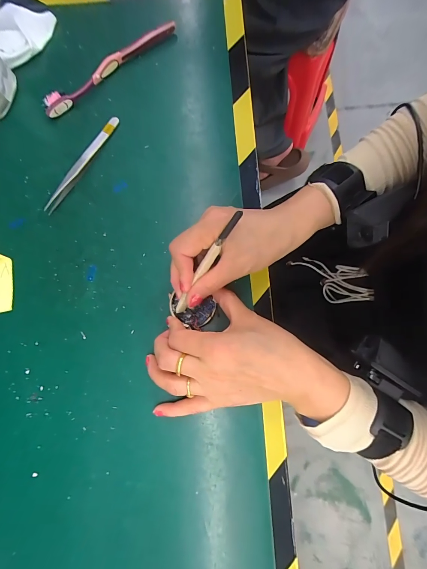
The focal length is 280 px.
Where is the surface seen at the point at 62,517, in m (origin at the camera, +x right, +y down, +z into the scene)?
(-0.129, 0.200, 0.243)

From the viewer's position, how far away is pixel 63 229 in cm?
29.6

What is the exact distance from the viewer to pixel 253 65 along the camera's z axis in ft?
2.345

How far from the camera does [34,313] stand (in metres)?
0.280

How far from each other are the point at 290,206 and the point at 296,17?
2.066 feet

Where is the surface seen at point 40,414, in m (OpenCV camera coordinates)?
(-0.159, 0.119, 0.260)

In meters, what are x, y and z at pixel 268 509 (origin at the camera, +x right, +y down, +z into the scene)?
(0.046, 0.189, 0.239)

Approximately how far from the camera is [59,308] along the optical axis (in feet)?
0.915

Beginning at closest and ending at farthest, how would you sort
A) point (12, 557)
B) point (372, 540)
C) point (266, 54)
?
point (12, 557) < point (266, 54) < point (372, 540)

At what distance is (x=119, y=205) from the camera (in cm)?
30.0

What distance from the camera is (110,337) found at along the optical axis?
27.2 centimetres

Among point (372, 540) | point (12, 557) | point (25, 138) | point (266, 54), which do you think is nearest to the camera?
point (12, 557)

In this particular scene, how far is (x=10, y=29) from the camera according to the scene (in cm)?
32.9

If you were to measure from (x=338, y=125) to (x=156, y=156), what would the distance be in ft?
3.700

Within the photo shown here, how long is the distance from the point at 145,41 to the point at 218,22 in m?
0.103

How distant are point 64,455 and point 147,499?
0.083 metres

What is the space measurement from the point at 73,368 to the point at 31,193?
7.50 inches

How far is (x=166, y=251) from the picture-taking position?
0.940 ft

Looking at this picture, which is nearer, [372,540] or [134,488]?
[134,488]

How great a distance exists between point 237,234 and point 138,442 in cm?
20.3

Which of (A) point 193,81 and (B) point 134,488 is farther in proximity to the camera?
(A) point 193,81

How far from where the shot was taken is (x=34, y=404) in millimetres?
262

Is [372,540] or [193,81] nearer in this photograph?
[193,81]
